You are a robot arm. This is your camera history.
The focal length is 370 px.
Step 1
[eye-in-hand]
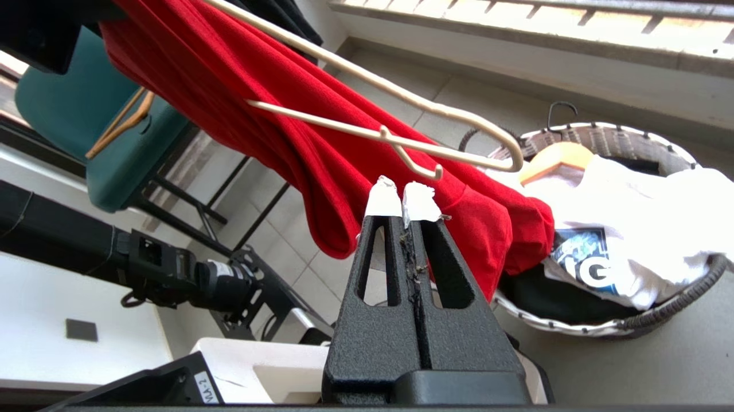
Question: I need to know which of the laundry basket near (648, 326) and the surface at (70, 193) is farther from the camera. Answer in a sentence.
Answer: The surface at (70, 193) is further.

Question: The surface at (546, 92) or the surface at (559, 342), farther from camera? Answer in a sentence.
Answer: It's the surface at (546, 92).

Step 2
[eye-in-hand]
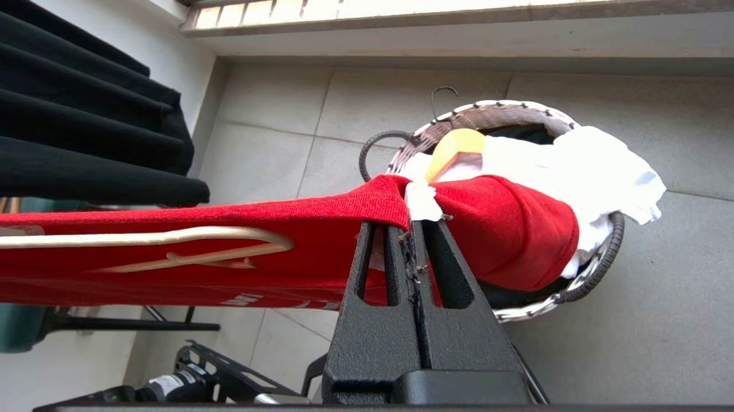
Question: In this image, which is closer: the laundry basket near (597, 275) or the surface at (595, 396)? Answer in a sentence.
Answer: The laundry basket near (597, 275) is closest.

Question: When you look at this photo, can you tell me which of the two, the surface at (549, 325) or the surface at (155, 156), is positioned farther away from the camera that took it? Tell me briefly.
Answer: The surface at (549, 325).

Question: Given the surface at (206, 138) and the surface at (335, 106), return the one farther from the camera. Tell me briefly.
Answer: the surface at (206, 138)

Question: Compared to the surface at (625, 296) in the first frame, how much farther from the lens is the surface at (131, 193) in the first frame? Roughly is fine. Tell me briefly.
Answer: Looks like 571 millimetres.

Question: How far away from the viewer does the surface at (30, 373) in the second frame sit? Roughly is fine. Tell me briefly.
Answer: About 1281 millimetres from the camera.

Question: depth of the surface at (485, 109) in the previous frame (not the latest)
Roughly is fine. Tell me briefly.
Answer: 1195 millimetres.

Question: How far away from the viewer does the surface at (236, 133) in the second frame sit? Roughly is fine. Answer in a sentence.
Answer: The surface at (236, 133) in the second frame sits about 1523 millimetres away.

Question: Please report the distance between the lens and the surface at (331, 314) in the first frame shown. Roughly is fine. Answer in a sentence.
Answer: It's 1198 millimetres away.

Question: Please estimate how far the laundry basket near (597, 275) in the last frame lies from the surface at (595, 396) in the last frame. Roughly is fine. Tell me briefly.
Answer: Around 471 millimetres, point to point.

